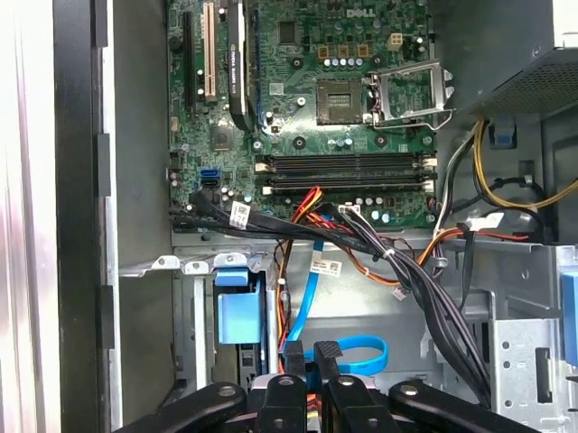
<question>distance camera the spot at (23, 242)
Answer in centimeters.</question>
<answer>The depth is 34.8 cm.</answer>
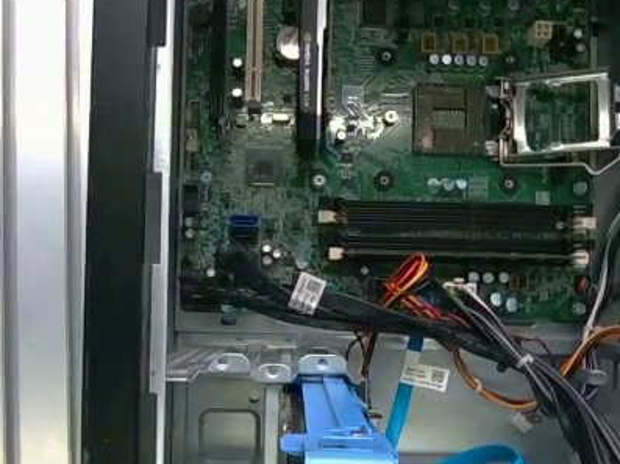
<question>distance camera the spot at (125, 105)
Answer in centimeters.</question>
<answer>The depth is 21.2 cm.</answer>
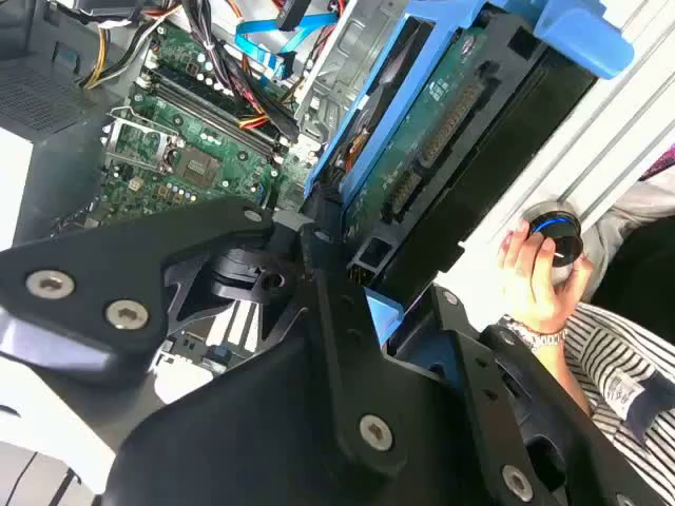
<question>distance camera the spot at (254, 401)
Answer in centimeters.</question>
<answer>The depth is 6.5 cm.</answer>
